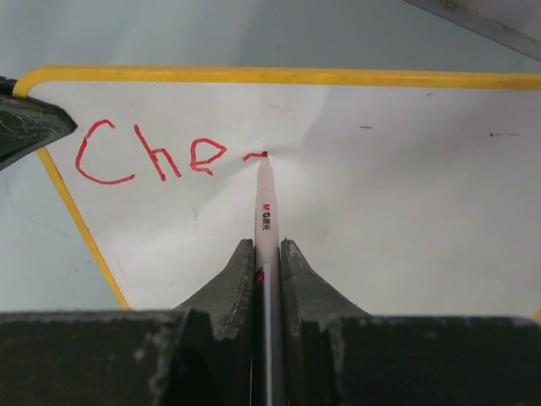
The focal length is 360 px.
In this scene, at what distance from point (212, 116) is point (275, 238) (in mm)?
80

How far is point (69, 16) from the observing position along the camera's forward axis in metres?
0.420

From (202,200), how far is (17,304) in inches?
11.94

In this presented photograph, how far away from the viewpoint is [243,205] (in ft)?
0.739

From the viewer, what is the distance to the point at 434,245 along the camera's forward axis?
0.241 meters

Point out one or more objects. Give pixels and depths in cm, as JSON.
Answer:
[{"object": "red marker", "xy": [265, 207], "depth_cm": 15.8}]

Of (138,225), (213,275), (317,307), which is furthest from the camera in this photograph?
(213,275)

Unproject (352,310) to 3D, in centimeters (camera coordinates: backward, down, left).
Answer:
(-7.7, 2.3, -1.7)

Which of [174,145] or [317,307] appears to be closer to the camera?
[317,307]

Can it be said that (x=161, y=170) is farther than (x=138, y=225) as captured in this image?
No

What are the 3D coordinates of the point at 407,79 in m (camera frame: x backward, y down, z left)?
(-0.163, -0.056, -0.061)

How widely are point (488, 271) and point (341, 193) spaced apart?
0.133 metres

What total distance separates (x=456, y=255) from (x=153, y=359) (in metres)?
0.257

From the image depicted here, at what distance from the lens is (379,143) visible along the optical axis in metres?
0.188

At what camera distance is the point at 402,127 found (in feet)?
0.594

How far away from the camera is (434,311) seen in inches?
11.59

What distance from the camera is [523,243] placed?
235 mm

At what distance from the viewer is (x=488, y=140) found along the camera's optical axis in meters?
0.184
